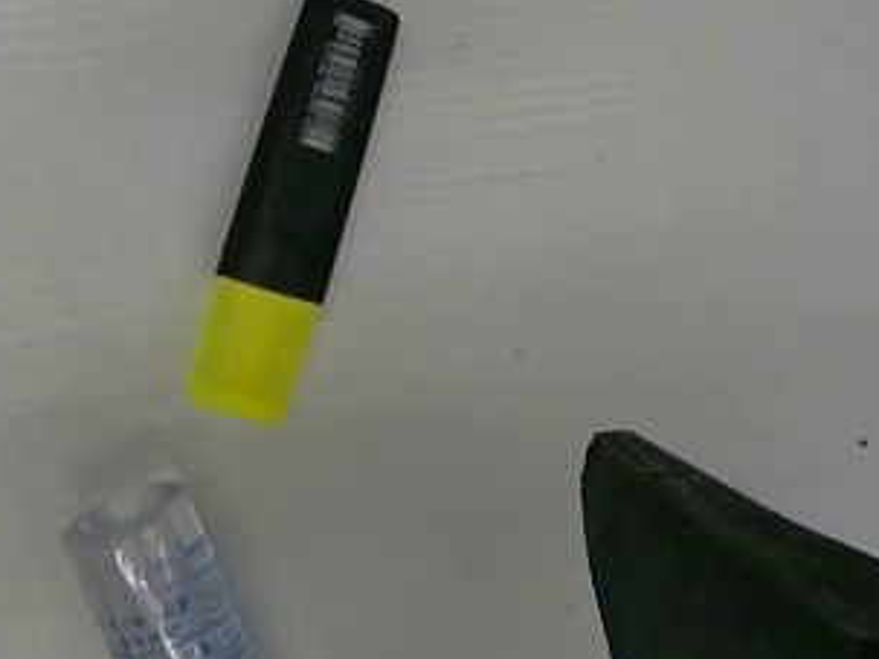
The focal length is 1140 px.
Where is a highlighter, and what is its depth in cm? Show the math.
Position in the image: (277, 259)
Opposite edges: (242, 191), (342, 219)
Size in the image = √((342 − 242)² + (219 − 191)²) = 104 px
Physical size ≈ 2.5 cm
Distance = focal length × physical size ÷ size in the image = 1140 × 2.5 ÷ 104 = 27.4 cm
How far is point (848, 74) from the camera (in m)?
0.303
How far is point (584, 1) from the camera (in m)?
0.288
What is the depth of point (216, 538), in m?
0.291
